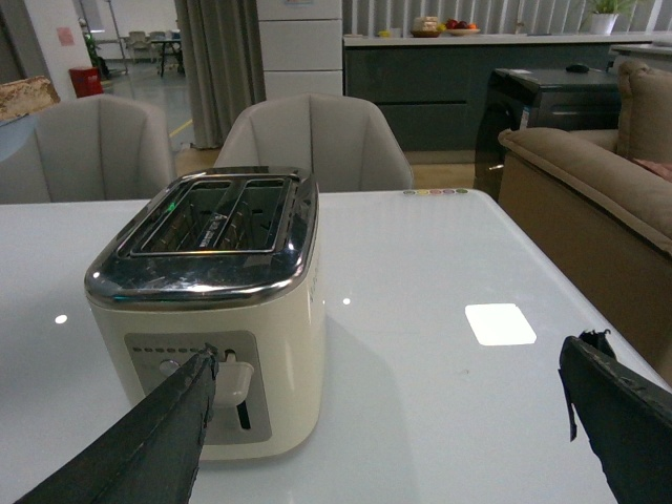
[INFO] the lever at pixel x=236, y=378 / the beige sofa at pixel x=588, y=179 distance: 124.2 centimetres
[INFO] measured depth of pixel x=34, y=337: 49.9 centimetres
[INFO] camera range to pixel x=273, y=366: 28.3 centimetres
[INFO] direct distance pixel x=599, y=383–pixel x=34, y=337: 59.4 centimetres
